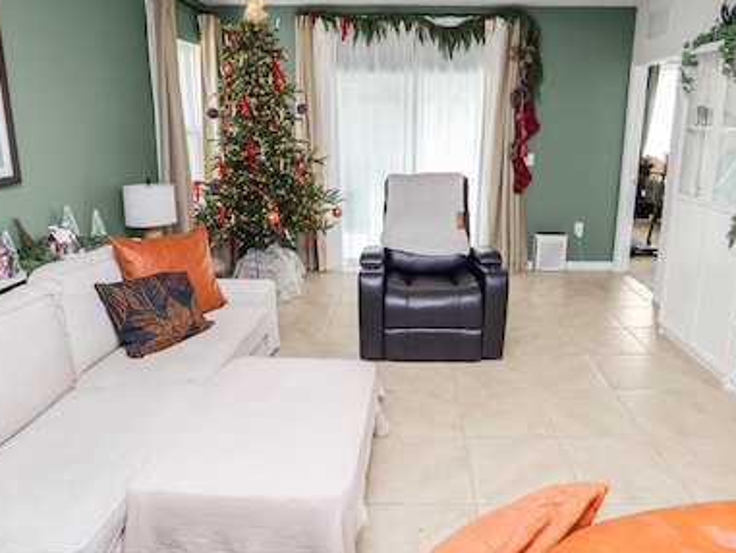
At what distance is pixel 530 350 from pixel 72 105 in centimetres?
305

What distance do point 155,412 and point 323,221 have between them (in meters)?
2.63

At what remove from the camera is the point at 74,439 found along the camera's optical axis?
1782 mm

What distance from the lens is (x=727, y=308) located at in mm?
2795

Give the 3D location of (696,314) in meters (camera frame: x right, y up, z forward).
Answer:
(2.02, -0.22, 3.09)

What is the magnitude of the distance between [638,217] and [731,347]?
4.54m

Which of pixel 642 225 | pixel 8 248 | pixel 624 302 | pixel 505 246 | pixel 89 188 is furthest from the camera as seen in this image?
pixel 642 225

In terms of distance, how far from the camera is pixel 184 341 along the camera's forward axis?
247cm

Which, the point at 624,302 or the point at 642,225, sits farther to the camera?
the point at 642,225

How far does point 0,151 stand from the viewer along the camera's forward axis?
245 centimetres

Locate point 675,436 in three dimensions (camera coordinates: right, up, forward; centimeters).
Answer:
(143, -73, 240)

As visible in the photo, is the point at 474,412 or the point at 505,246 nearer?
the point at 474,412

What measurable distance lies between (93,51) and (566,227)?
4.14 meters

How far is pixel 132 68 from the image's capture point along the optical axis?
3.48 metres

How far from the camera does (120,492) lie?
61.6 inches

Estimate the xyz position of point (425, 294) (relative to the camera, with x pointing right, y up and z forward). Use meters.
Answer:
(0.35, -0.09, 3.05)

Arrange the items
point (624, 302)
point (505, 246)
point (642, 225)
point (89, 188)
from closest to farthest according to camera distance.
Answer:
point (89, 188) < point (624, 302) < point (505, 246) < point (642, 225)

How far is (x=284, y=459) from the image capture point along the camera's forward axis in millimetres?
1663

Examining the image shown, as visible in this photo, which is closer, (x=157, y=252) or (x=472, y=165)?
(x=157, y=252)

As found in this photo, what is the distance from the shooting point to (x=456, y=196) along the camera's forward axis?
3.63m

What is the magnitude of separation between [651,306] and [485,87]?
2.38 metres

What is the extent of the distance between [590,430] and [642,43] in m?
3.52

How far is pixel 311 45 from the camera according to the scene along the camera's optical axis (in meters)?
4.58
